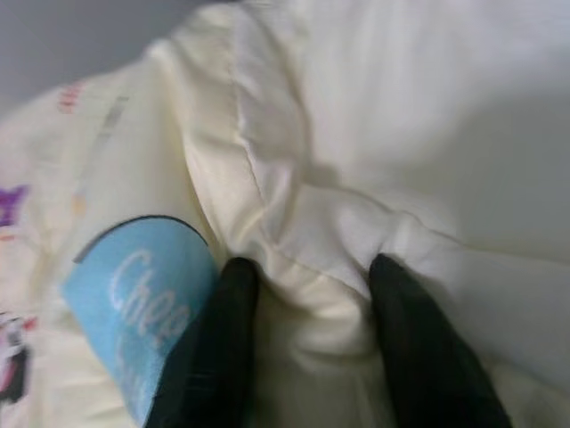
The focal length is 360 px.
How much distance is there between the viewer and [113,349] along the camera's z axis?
84mm

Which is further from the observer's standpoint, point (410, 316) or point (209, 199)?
point (209, 199)

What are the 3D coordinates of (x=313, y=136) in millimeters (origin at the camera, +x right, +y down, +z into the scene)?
(8, -25, 121)

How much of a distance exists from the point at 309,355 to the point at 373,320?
1.8cm

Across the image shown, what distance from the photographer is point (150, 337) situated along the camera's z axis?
82mm

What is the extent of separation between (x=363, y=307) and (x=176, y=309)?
4.5cm

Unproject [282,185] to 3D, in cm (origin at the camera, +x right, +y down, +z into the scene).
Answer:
(-0.2, -0.8, 10.3)

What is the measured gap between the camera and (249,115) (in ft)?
0.388

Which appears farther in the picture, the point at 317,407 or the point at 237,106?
the point at 237,106

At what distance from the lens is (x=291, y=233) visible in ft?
0.325

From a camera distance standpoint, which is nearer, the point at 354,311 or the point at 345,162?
the point at 354,311

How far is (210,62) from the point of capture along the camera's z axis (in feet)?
0.458

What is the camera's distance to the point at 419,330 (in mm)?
72

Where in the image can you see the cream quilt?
[374,152]

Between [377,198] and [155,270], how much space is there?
63mm

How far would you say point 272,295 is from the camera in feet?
0.314

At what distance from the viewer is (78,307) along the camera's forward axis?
0.308 feet

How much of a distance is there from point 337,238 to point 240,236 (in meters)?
0.026
